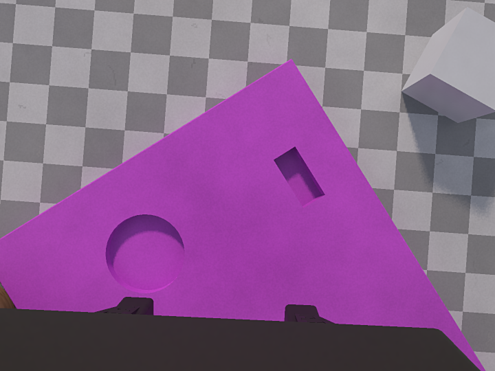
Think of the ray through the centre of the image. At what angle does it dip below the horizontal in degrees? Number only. 89
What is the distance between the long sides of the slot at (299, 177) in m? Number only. 0.010
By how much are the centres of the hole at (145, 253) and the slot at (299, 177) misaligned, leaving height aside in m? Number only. 0.067
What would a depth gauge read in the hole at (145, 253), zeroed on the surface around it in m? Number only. 0.005
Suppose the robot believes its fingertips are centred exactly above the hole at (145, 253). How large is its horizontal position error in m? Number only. 0.034
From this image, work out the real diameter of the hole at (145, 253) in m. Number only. 0.031
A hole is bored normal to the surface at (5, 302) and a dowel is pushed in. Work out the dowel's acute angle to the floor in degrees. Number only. 0
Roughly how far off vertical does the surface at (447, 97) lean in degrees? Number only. 0
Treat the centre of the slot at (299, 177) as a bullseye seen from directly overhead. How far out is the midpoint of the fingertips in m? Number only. 0.054
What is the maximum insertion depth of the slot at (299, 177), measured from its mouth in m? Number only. 0.007
